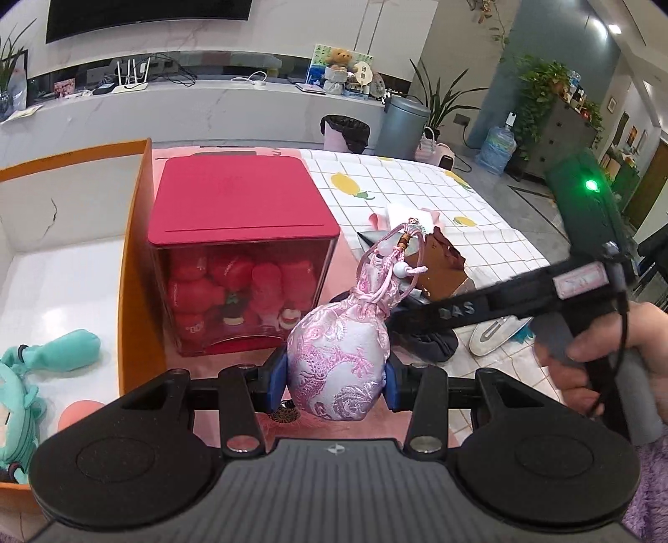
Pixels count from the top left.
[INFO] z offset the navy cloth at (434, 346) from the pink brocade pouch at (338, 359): 14 cm
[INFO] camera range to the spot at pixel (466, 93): 190 cm
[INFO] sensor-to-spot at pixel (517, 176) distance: 239 cm
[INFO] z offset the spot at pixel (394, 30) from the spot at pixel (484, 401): 140 cm
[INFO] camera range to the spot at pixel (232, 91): 131 cm
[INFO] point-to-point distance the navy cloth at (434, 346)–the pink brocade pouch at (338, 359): 17 cm
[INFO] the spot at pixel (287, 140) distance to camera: 160 cm
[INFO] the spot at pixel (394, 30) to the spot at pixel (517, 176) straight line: 169 cm
